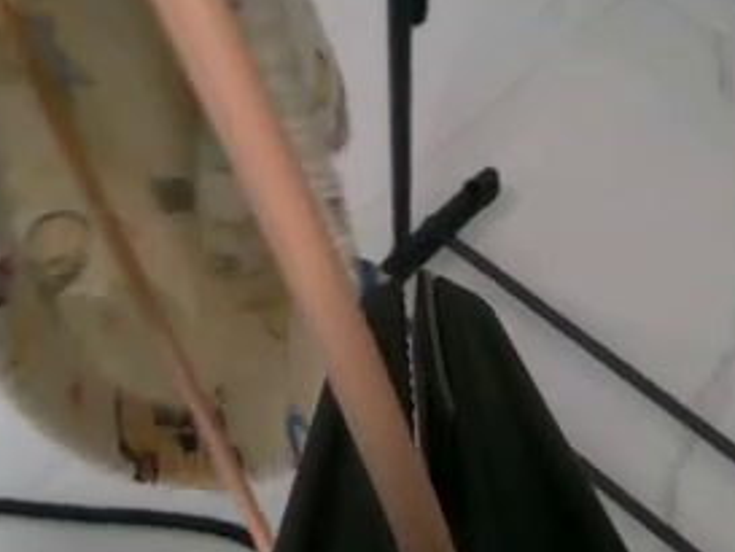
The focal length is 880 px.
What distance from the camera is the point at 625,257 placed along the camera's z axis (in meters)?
1.26

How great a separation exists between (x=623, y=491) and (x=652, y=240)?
38.3 centimetres

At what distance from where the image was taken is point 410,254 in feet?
4.01

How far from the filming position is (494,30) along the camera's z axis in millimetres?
1485

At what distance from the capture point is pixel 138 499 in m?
1.08

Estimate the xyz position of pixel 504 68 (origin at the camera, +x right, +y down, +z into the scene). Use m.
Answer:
(0.221, -0.333, 1.443)

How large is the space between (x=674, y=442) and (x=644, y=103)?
56.0cm

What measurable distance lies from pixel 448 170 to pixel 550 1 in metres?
0.40

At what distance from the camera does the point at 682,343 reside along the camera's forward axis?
3.899 feet

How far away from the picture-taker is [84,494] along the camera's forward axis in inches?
42.89

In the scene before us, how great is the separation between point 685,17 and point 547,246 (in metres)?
0.51

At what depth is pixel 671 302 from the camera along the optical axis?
1220 mm

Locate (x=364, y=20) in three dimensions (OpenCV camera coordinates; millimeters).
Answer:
(-6, -431, 1507)

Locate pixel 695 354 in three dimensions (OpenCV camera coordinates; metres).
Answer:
(0.439, 0.106, 1.178)

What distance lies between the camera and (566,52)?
145.8 centimetres

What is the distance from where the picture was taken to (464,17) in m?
1.50

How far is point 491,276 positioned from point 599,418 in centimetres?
24.7
